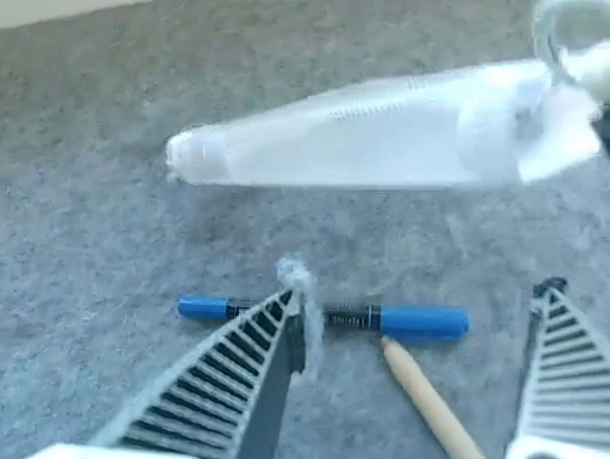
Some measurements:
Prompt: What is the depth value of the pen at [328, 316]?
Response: I'd say 10.7 inches.

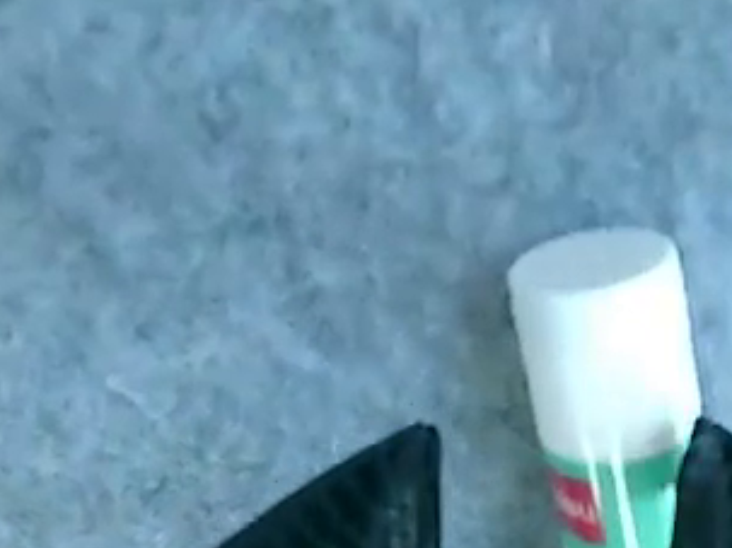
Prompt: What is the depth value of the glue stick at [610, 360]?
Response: I'd say 4.9 inches.

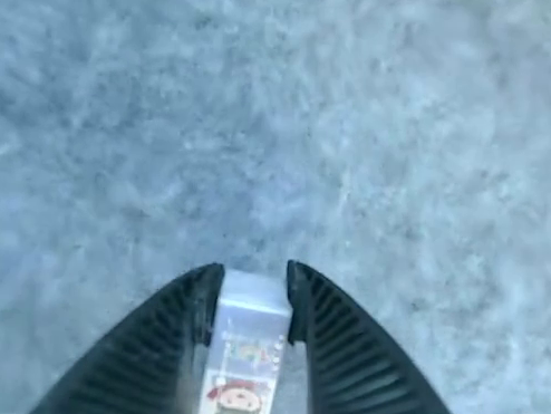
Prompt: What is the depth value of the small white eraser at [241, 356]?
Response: I'd say 4.6 inches.

